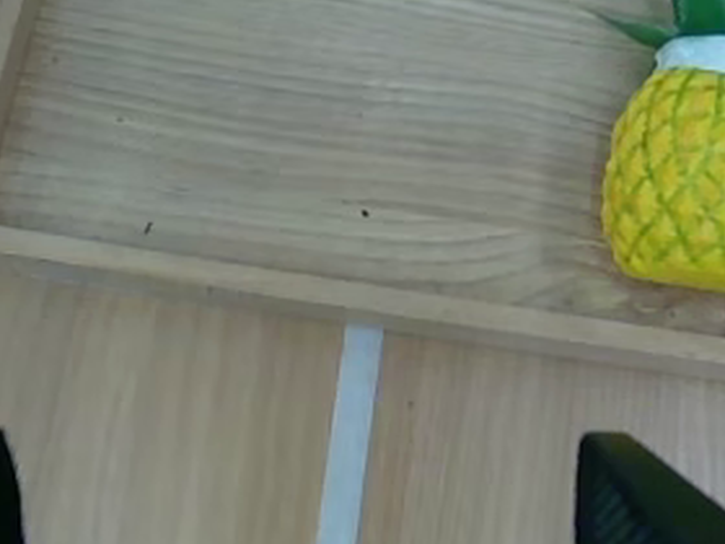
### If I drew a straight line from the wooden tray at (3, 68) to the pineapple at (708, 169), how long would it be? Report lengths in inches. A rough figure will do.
I get 9in.

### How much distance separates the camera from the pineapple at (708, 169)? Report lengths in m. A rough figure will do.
Roughly 0.27m.

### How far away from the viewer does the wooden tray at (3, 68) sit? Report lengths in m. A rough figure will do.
It's roughly 0.32m from the lens.

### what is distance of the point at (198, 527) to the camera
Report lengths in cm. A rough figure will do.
Its depth is about 31cm.

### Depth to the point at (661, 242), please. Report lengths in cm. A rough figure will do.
Looks like 28cm.

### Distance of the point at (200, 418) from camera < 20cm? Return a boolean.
false

